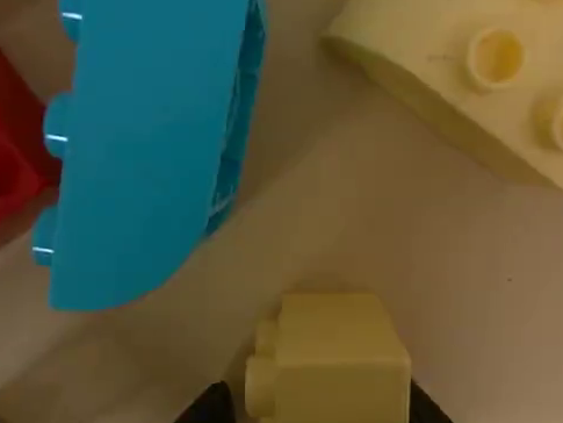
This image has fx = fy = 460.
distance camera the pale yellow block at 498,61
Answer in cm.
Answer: Seen from the camera, the pale yellow block at 498,61 lies at a depth of 6.9 cm.
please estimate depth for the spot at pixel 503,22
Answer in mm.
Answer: In this image, the depth of the spot at pixel 503,22 is roughly 69 mm.
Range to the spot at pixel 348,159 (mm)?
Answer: From where the picture was taken, the spot at pixel 348,159 is about 91 mm away.
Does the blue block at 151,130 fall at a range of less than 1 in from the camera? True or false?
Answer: false
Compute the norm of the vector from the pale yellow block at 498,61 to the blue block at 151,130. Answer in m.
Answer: Measured point to point, the pale yellow block at 498,61 and the blue block at 151,130 are 0.052 m apart.
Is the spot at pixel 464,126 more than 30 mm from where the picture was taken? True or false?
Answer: true
